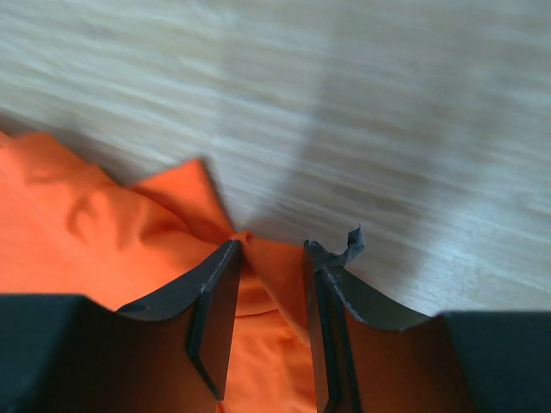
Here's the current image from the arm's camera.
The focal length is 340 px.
- Between the table @ (344, 103) and the sleeve @ (104, 232), which is at greater depth?
A) the table
B) the sleeve
- B
- Between pixel (232, 267) and pixel (426, 299), which is at greater depth?
A) pixel (232, 267)
B) pixel (426, 299)
- B
- Between pixel (508, 175) and pixel (114, 144), which is at greater depth?
A) pixel (114, 144)
B) pixel (508, 175)
- A
